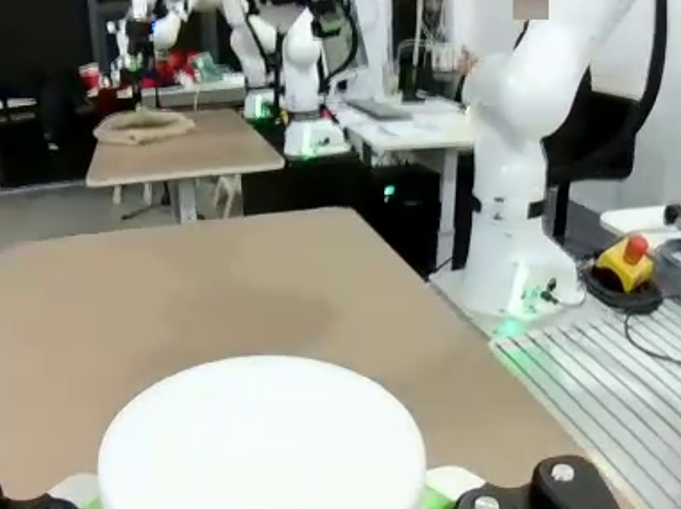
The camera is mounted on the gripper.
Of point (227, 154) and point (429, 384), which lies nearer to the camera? Point (429, 384).
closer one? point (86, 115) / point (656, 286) Point (656, 286).
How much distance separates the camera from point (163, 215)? 12.8 feet.
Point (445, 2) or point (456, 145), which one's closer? Point (456, 145).
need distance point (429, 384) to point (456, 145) 5.1 feet.
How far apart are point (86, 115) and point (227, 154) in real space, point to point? 8.5 feet.
